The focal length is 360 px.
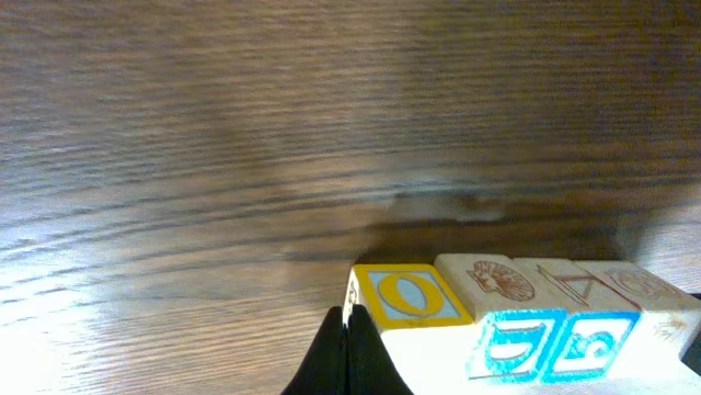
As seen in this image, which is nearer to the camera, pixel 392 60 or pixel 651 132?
pixel 392 60

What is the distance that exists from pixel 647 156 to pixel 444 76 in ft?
0.295

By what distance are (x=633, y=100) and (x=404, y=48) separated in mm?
84

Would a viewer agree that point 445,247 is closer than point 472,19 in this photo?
No

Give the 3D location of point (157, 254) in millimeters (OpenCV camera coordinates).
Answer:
(-56, 16, 101)

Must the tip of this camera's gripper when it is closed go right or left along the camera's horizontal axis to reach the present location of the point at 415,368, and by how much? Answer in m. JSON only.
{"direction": "right", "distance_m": 0.019}

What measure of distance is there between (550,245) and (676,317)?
0.138 ft

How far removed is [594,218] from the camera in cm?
13.5

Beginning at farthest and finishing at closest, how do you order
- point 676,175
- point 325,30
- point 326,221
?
1. point 676,175
2. point 326,221
3. point 325,30

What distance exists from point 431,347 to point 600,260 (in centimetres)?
9.7

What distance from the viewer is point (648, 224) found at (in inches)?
5.65

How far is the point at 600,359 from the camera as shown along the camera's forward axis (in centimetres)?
11.5

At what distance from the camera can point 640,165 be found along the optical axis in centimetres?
13.0

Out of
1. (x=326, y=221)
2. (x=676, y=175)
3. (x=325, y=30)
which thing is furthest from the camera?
(x=676, y=175)

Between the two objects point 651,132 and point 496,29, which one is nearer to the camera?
point 496,29

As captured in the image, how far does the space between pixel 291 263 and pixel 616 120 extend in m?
0.119

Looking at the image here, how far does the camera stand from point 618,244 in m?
0.144

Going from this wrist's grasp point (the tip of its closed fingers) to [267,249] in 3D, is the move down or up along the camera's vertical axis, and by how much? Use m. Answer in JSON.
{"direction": "up", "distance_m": 0.018}

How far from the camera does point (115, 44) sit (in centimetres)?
8.0

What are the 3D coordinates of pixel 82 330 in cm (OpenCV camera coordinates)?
(-8.0, 3.9, 10.5)

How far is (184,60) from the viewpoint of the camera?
84 millimetres

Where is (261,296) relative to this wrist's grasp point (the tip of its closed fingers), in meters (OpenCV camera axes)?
(-0.028, -0.002, 0.019)

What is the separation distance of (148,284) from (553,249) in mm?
142

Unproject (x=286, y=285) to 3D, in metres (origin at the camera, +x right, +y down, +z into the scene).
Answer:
(-0.021, 0.028, 0.115)

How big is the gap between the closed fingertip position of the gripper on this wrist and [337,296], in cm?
2.7

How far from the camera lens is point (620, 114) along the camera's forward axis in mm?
119

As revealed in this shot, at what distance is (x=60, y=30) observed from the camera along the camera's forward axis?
77 mm
